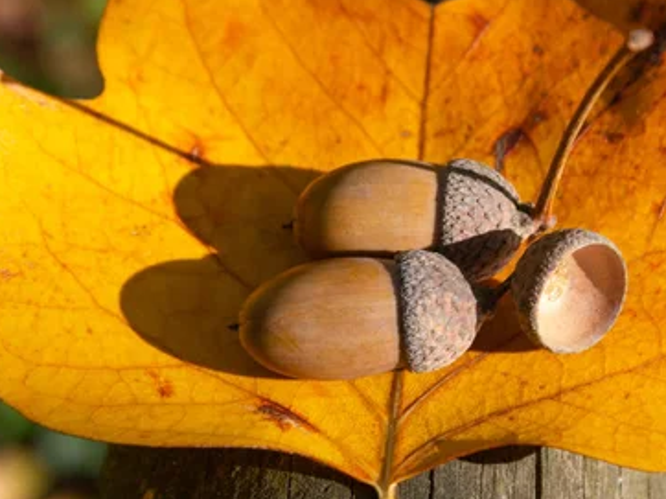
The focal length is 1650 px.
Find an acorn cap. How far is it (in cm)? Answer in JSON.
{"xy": [569, 290], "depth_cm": 21.0}
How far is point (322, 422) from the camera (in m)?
0.214
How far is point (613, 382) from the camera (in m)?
0.215
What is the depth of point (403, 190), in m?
0.214
